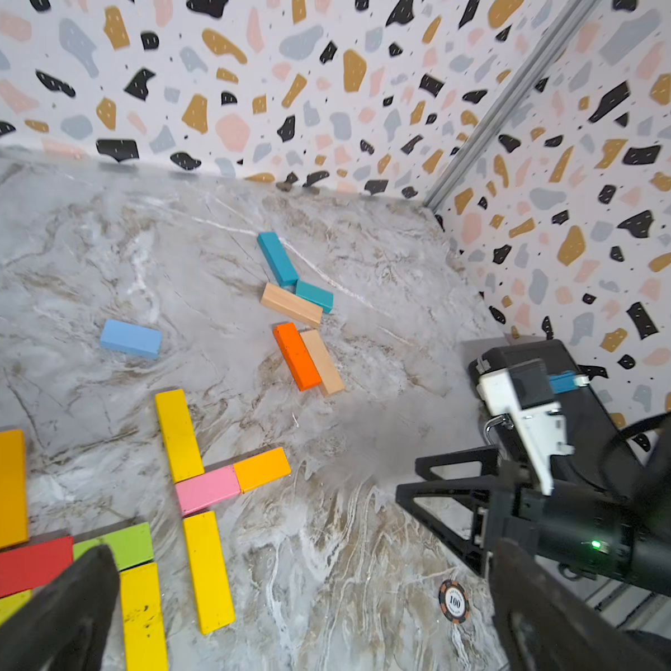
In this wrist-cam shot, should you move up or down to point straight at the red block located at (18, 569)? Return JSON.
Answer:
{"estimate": "down"}
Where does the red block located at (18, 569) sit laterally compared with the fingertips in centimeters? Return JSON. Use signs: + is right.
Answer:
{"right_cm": -21.9}
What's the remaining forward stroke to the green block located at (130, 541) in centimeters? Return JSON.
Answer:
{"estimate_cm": 16.0}
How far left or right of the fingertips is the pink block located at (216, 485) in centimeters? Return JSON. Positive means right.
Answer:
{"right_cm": -8.5}
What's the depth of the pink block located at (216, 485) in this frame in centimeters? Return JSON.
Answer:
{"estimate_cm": 37.6}
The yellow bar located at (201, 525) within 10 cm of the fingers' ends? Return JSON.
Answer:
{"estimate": false}
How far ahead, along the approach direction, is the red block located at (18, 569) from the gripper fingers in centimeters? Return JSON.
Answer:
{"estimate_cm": 12.6}
